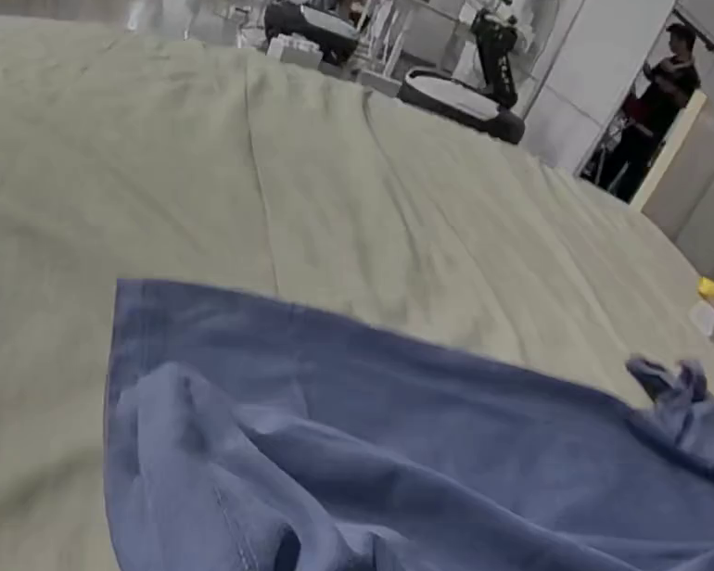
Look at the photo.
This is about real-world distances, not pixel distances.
pixel <516, 447> / pixel <146, 151> distance ... 0.36 meters
pixel <146, 151> distance from lens ... 0.42 meters
more distant of pixel <82, 294> / pixel <202, 112> ... pixel <202, 112>
closer: pixel <135, 268> or pixel <138, 163> ... pixel <135, 268>
